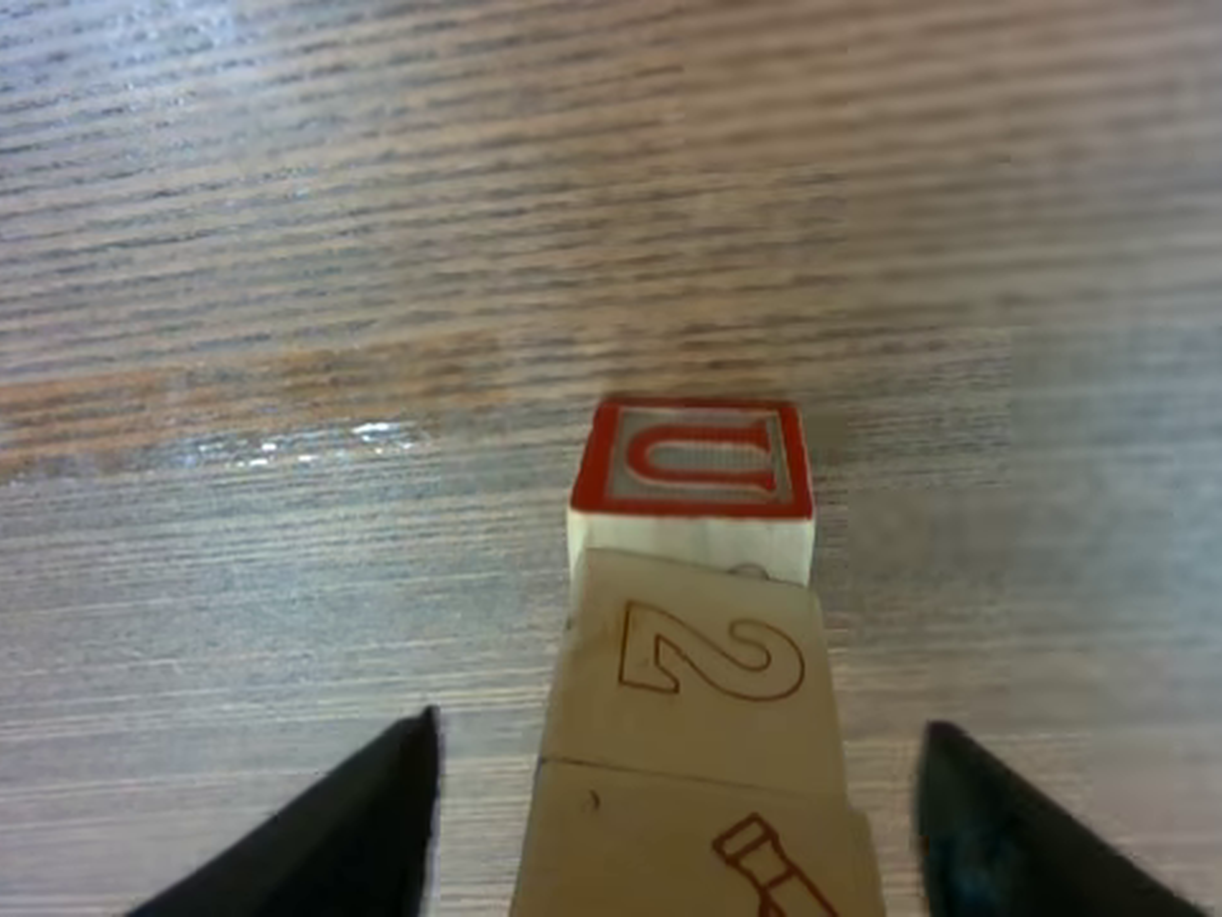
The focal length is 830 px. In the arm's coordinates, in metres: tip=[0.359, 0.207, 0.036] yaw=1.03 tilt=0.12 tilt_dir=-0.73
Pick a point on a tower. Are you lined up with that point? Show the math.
Tower: pixel (686, 655)
Going straight down, the gripper lands at: (684, 523)
Error right in the picture ~ 0.002 m
Error up in the picture ~ 0.015 m (measured in the arm's xy plane; from this camera angle, the point appears below the landing spot)
Picture right, in the arm's axes = (cos(yaw), sin(yaw)) = (cos(1.03), sin(1.03)) = (0.515, 0.857)
Picture up, in the arm's axes = (-sin(yaw), cos(yaw)) = (-0.857, 0.515)
Move = error right * picture right + error up * picture up = 0.002 * (0.515, 0.857) + 0.015 * (-0.857, 0.515) = (-0.012, 0.009) m
Target = tip + move = (0.359, 0.207) + (-0.012, 0.009) = (0.347, 0.216) m
Length of the move = sqrt((-0.012)**2 + 0.009**2) = 0.015 m
Lined up (within 0.02 m)? 0.015 < 0.02, so yes
